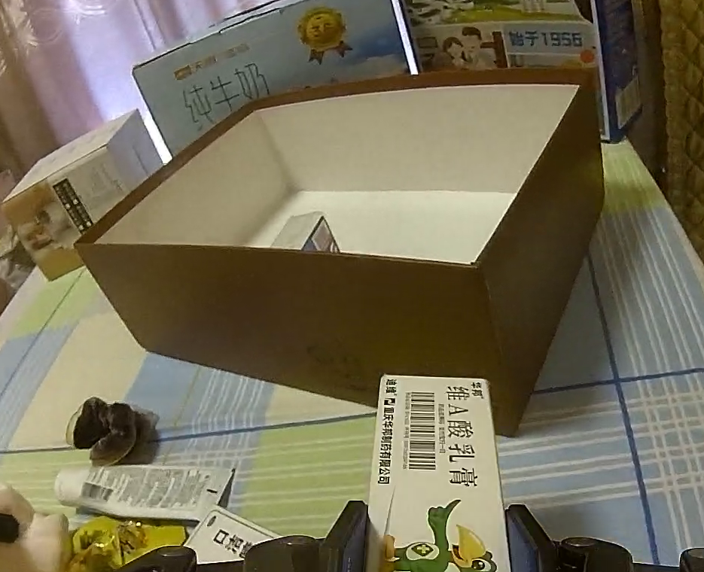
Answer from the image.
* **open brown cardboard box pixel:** (363, 313)
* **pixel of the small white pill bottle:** not in the image
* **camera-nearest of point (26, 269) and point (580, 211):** point (580, 211)
